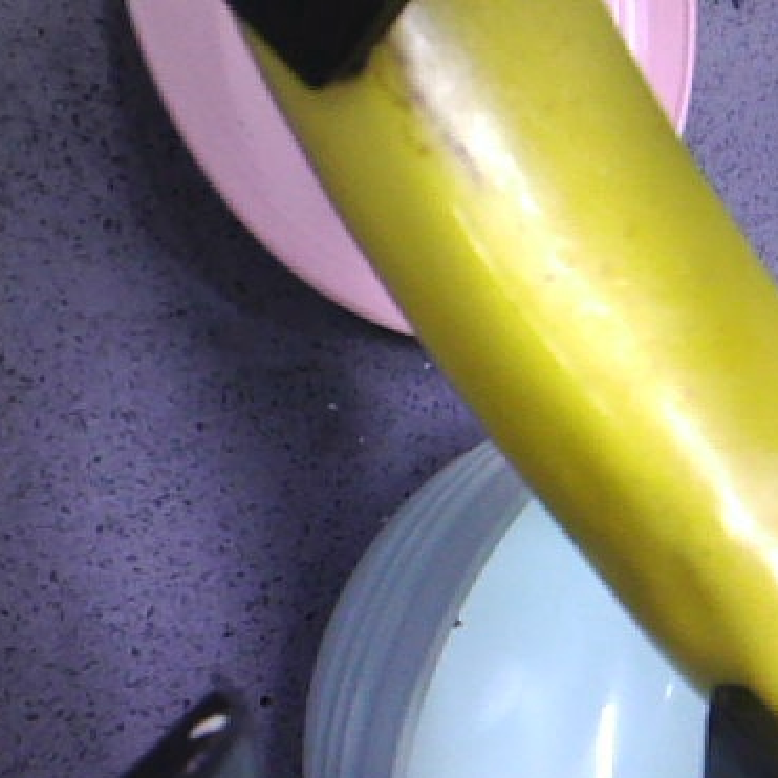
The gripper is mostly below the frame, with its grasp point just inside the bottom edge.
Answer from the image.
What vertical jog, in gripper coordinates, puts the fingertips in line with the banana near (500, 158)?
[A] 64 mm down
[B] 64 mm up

[B] 64 mm up

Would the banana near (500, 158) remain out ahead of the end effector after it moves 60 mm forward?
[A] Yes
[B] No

[B] No

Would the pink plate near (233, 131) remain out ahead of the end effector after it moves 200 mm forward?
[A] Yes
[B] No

[B] No

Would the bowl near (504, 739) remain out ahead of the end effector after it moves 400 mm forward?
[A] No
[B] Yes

[A] No

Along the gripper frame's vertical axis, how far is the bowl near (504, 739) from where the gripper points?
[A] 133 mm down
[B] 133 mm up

[A] 133 mm down

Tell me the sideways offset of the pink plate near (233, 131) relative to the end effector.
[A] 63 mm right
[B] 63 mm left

[B] 63 mm left

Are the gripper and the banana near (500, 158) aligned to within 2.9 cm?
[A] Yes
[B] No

[B] No

